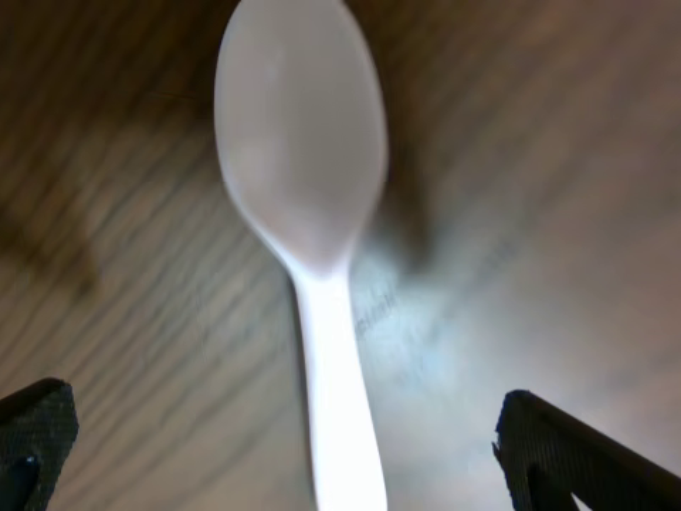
- finger-to-white spoon gap: 6 cm
